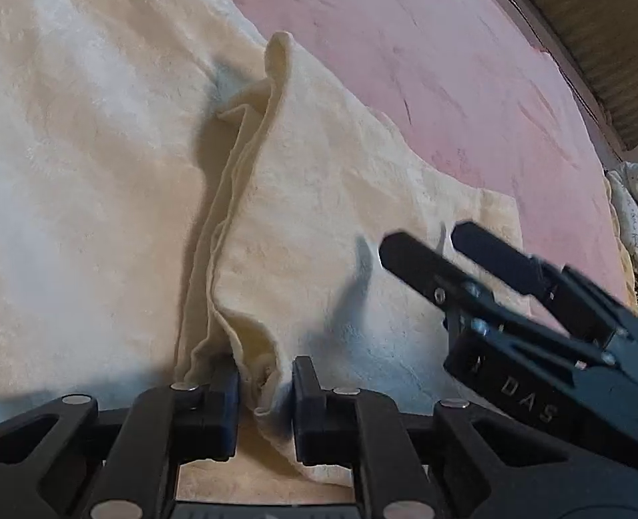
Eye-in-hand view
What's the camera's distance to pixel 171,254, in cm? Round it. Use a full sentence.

From the viewpoint of this photo, pixel 171,254 is 17 cm away.

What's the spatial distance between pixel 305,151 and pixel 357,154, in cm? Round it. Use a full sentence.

The real-world distance between pixel 305,151 and pixel 357,154 is approximately 3 cm.

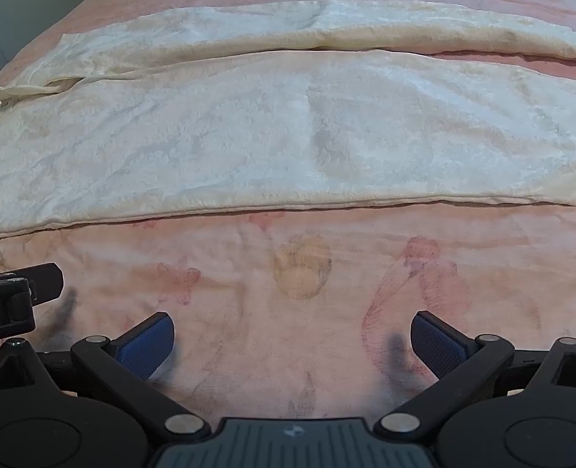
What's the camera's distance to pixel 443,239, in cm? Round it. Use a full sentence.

From the viewpoint of this photo, pixel 443,239 is 20 cm away.

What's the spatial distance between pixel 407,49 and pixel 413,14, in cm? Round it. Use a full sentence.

The real-world distance between pixel 407,49 and pixel 413,14 is approximately 11 cm.

